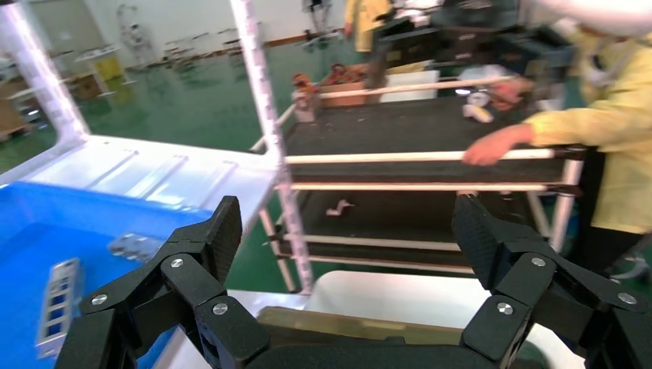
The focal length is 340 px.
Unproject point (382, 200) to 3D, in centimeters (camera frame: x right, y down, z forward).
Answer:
(27.8, 5.8, 167.6)

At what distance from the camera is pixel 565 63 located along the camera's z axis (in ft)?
0.730

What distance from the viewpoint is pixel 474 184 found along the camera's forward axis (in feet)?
3.636

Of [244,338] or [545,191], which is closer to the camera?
[244,338]

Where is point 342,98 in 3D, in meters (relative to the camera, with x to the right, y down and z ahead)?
(0.086, -0.492, 1.834)

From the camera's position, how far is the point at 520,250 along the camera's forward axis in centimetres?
11.2

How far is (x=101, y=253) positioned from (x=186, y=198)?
0.155m

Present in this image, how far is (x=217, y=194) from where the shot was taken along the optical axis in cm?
59.9

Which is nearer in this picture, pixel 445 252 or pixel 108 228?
pixel 108 228

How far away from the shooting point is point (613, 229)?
109.3 centimetres

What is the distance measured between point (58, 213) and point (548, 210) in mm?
1524

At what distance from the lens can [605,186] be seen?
3.622 feet

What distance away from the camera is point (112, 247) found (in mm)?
465

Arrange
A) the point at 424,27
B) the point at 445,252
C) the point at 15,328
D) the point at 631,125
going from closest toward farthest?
the point at 424,27 < the point at 15,328 < the point at 631,125 < the point at 445,252

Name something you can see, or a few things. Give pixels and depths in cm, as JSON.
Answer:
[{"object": "silvery cutout bar", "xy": [58, 304], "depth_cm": 37.2}, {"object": "cart", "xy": [414, 157], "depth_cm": 121.2}]

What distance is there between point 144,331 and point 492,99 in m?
1.589

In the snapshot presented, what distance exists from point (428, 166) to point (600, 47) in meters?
0.673

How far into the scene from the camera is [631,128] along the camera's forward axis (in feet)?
2.972
